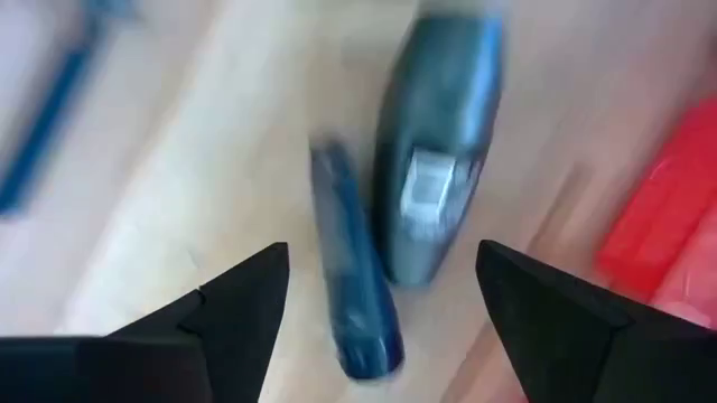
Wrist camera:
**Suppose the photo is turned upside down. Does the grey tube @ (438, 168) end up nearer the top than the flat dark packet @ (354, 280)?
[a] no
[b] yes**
a

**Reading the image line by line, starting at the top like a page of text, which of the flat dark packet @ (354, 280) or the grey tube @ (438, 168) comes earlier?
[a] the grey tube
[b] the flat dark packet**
a

